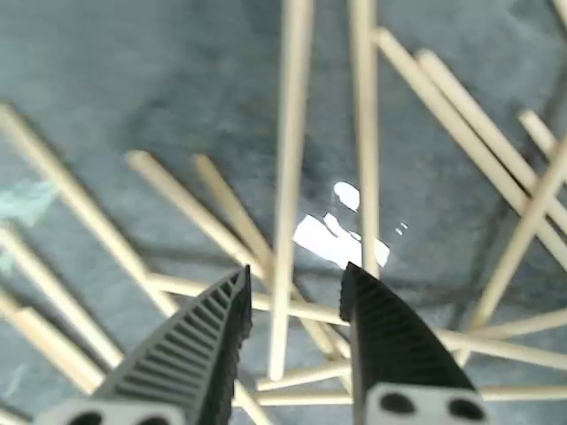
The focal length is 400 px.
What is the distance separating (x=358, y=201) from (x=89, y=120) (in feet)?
0.30

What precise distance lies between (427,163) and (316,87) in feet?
0.15

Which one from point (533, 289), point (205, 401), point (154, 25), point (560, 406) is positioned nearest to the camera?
point (205, 401)

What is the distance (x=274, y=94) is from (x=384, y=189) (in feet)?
0.17

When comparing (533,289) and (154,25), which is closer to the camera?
(154,25)

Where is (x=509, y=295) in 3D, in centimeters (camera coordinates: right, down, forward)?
(9.3, 3.4, 16.5)

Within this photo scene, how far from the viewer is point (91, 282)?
0.15 meters

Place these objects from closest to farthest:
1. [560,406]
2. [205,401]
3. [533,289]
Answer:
[205,401] → [533,289] → [560,406]

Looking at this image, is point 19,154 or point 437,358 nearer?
point 437,358

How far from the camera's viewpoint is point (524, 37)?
123 millimetres

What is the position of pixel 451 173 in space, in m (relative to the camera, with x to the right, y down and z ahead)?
(0.059, -0.014, 0.141)

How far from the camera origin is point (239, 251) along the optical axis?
0.15m

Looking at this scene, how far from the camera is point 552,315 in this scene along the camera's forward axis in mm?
171

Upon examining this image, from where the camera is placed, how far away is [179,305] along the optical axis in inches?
6.25

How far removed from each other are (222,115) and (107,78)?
0.04m

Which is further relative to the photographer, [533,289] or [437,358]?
[533,289]

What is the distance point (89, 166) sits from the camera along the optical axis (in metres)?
0.13

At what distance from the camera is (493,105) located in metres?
0.13

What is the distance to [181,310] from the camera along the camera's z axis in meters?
0.11

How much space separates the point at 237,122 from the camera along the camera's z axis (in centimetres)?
12.9

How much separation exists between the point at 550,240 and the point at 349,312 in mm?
93

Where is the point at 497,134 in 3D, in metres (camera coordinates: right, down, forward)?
(0.071, -0.026, 0.132)

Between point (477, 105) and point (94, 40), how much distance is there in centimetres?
11.8
